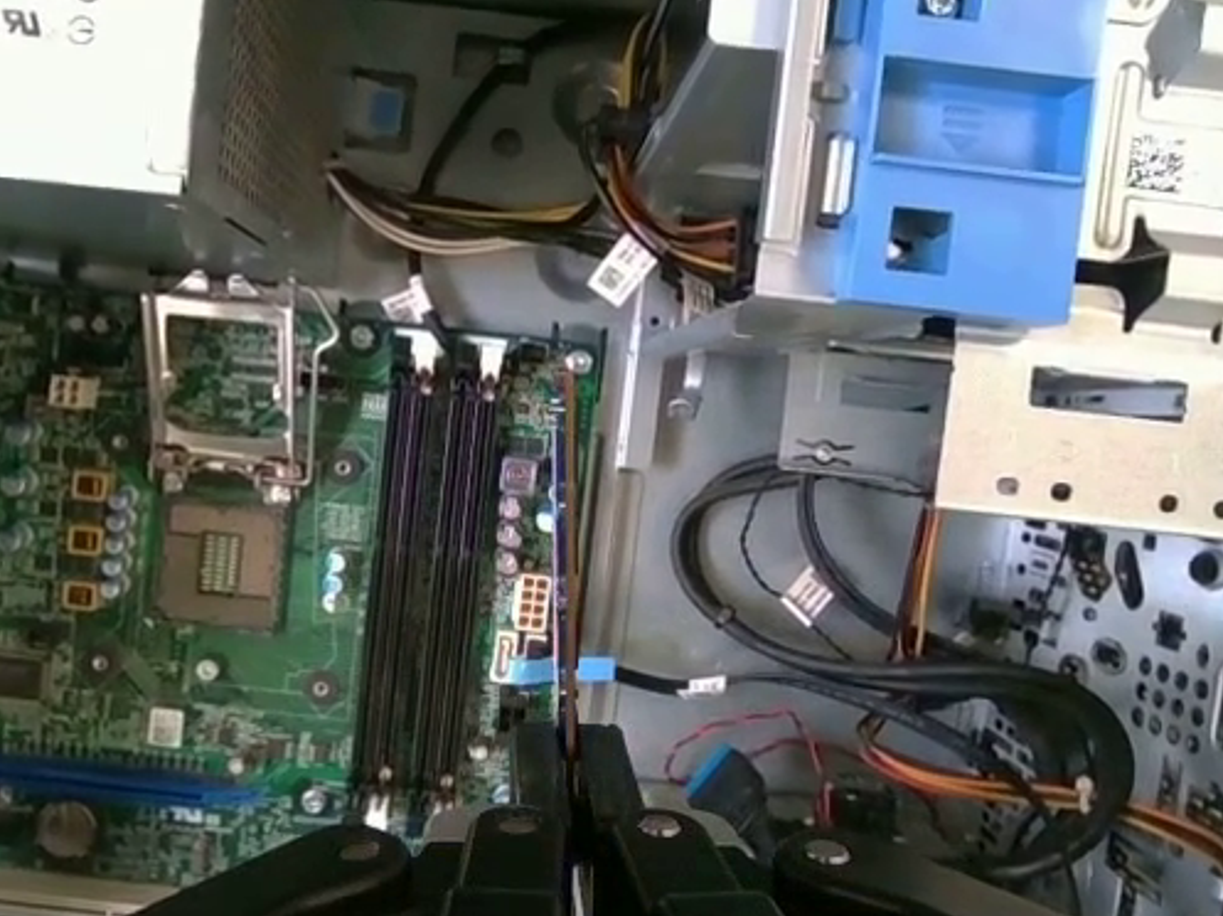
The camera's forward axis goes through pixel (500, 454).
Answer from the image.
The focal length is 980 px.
<question>Please state where the square processor socket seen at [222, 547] is relative to the camera as three numbers (x, y, z) in centimeters, using axes x right, y up, z backward.</question>
<answer>(-9.3, -3.1, -32.5)</answer>
